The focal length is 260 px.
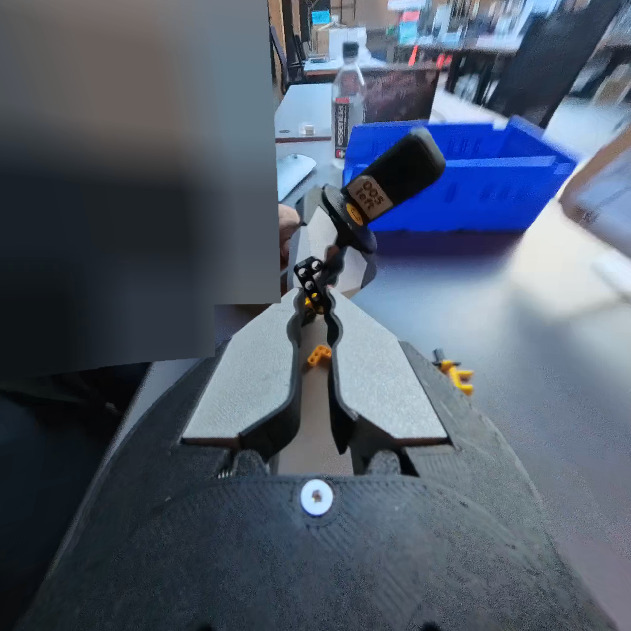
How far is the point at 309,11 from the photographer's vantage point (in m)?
4.294

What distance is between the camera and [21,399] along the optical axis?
0.229 meters

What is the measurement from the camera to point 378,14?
15.273 feet

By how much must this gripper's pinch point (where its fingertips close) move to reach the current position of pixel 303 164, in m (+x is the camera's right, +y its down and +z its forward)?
(-0.028, -0.331, 0.451)

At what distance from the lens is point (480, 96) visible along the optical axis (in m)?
3.016

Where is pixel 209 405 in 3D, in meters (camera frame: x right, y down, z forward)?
(-0.029, 0.024, 0.072)

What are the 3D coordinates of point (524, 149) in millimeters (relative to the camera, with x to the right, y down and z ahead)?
(336, -268, 426)

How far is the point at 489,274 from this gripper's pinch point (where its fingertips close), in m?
0.295

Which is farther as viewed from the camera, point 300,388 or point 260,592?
point 300,388

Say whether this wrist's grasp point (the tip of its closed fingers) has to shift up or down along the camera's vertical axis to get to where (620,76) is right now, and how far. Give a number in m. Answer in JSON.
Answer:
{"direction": "up", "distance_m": 3.023}

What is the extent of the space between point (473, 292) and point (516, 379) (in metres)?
0.117

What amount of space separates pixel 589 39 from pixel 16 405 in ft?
6.173

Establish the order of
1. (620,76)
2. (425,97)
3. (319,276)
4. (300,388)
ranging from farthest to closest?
1. (620,76)
2. (425,97)
3. (300,388)
4. (319,276)

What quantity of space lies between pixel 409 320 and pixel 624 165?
27.1 cm

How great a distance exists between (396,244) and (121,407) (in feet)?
1.347

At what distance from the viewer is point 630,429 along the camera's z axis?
0.674ft

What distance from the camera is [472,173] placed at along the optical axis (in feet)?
1.117

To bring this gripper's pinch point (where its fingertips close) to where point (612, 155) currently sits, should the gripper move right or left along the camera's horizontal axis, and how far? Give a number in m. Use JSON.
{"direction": "right", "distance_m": 0.323}

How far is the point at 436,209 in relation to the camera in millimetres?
387

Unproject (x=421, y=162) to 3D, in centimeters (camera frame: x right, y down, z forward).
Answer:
(8.4, -12.0, 20.8)

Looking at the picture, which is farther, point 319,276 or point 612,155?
point 612,155

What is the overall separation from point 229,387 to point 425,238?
1.333 feet

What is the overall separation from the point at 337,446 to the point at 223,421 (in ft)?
0.534

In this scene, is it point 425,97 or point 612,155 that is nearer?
point 612,155

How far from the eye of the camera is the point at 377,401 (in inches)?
2.88

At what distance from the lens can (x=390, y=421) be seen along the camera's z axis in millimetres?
68

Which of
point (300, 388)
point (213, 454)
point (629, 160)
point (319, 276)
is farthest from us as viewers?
point (629, 160)
